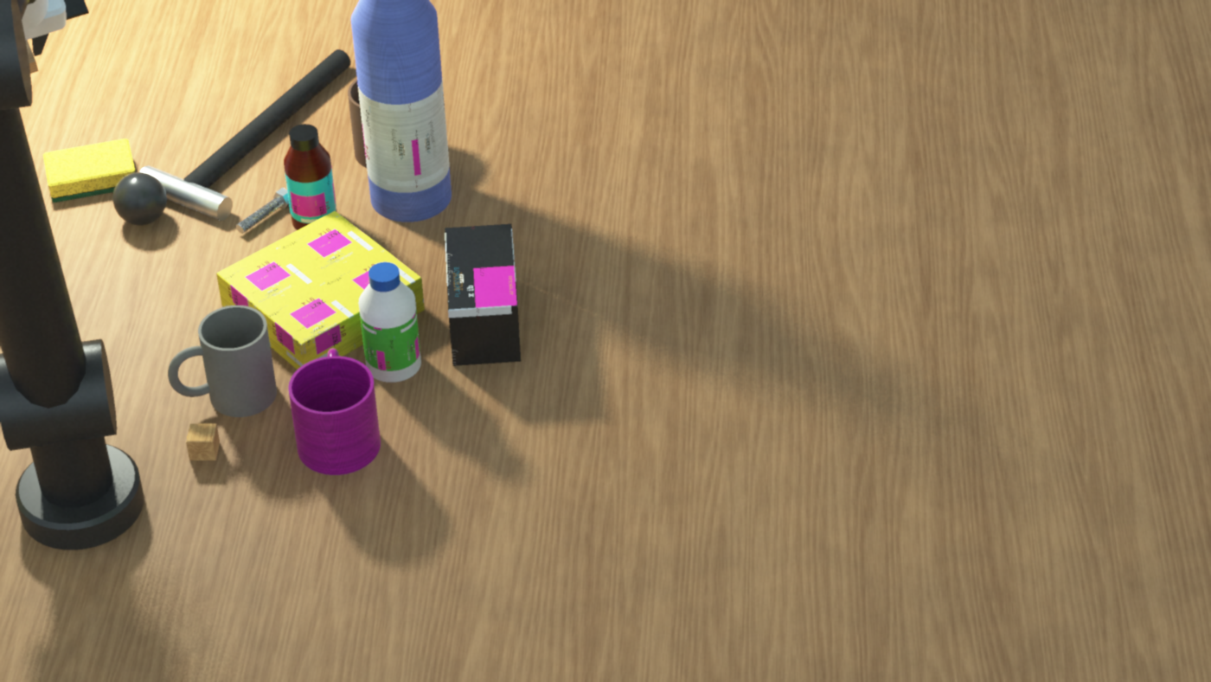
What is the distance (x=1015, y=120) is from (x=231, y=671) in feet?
3.649

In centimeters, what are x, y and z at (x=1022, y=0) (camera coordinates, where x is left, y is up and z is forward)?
(-49.9, 40.7, 281.3)

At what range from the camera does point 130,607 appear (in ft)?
6.950

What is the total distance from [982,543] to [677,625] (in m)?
0.297

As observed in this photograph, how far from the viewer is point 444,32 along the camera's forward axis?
9.139 feet

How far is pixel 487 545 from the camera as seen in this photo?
216.6cm

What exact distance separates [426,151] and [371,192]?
3.77 inches

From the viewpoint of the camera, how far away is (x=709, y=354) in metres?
2.355

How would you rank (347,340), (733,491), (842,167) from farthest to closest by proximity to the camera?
(842,167)
(347,340)
(733,491)

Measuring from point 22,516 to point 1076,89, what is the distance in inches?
49.94

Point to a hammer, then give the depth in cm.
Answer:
[246, 142], 259.7 cm

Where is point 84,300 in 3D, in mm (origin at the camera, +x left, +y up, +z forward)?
(539, 42, 2435)

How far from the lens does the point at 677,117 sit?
8.700 feet

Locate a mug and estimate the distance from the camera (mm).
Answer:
(232, 362), 2252 mm

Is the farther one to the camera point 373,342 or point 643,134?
point 643,134

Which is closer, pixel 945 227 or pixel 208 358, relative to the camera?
pixel 208 358

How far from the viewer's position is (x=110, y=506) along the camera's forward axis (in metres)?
2.164

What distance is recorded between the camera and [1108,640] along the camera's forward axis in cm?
206.7

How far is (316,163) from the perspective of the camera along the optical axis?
8.055 feet
